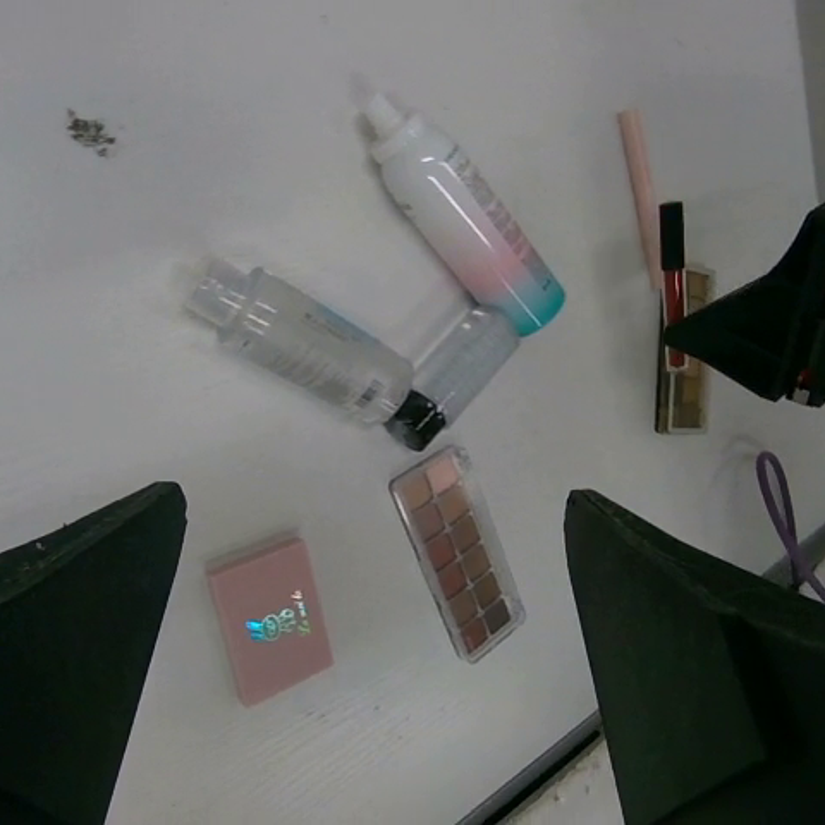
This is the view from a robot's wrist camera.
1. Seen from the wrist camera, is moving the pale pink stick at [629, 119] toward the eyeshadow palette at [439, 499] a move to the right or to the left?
Left.
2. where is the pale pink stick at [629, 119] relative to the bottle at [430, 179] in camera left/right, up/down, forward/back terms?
0.15 meters right; 0.09 meters up; 0.12 meters forward.
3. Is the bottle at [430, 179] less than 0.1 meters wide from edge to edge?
Yep.
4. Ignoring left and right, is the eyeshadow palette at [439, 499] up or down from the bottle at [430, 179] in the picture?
Down.
